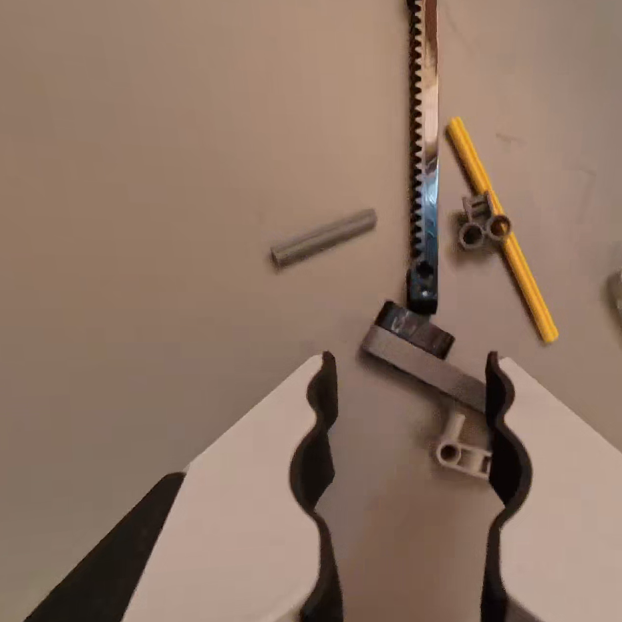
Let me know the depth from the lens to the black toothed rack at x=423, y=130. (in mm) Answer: Estimated at 161 millimetres.
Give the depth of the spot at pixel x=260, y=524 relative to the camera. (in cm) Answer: It's about 8.0 centimetres away.
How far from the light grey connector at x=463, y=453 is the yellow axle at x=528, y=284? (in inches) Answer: Looks like 2.1 inches.
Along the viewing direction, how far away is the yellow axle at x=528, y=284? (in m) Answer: Maybe 0.157 metres.
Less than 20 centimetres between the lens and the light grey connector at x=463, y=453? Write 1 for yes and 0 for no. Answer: 1
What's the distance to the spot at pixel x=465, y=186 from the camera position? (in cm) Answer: Close to 16.7 centimetres.
